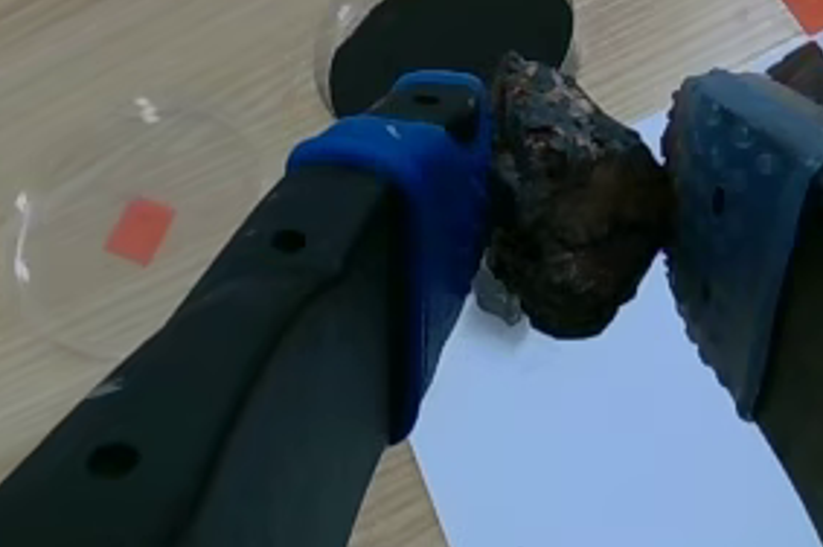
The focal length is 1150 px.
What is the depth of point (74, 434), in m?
0.08
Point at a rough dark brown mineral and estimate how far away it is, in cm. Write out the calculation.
Location: (580, 193)
Edges: (494, 194), (672, 201)
Size in pixels = √((672 - 494)² + (201 - 194)²) = 178 px
Actual size ≈ 2.3 cm
Distance from the camera = focal length × actual size / size in pixels = 1150 × 2.3 / 178 = 14.9 cm
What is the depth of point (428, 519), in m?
0.30
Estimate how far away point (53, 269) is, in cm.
37.4
